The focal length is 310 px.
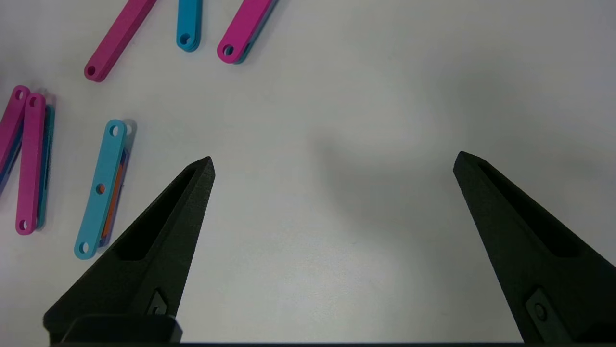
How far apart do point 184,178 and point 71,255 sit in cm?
24.8

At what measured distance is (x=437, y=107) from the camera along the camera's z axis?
0.214 meters

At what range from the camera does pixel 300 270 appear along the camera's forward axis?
22.5 cm

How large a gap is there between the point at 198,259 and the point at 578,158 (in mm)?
270

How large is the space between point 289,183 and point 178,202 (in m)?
0.139

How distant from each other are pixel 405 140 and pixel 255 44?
14.1 cm

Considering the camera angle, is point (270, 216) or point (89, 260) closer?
point (270, 216)

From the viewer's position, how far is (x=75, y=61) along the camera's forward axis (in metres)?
0.294

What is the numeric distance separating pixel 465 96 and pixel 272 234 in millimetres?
166

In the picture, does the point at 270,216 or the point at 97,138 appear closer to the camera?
the point at 270,216

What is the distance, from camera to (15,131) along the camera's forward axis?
0.292 meters

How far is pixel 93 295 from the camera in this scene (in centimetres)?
6.7

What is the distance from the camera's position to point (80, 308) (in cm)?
6.4

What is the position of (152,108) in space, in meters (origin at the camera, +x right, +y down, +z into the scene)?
(-0.136, -0.060, 0.269)

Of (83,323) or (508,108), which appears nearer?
(83,323)

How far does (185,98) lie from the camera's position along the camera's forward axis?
262 mm

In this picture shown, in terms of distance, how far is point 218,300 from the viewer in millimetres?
238

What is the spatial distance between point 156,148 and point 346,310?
0.653 feet

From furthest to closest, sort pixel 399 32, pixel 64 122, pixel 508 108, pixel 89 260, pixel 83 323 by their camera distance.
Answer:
pixel 64 122, pixel 89 260, pixel 399 32, pixel 508 108, pixel 83 323

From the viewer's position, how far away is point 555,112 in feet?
0.648

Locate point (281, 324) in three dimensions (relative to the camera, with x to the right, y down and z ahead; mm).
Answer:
(-21, 105, 224)

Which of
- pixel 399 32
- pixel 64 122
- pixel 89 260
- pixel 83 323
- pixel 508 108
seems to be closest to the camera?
pixel 83 323

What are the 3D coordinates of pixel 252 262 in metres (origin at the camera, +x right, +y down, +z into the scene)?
(-0.043, 0.064, 0.234)
